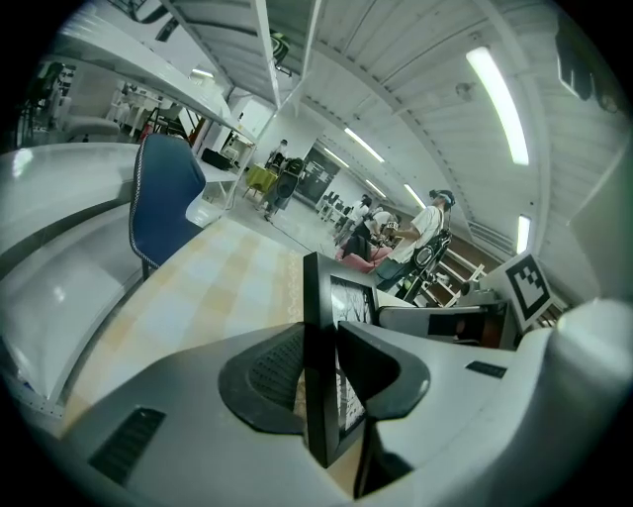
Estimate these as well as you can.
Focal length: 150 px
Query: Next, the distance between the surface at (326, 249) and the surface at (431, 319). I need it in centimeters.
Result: About 324.3 cm.
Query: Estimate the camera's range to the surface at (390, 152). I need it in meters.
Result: About 3.286 m.
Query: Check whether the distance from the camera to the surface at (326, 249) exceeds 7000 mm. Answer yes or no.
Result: No.
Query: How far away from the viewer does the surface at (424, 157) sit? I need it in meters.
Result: About 2.471 m.
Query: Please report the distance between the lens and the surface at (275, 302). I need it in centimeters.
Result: About 19.7 cm.
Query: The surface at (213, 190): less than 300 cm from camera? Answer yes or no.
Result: Yes.
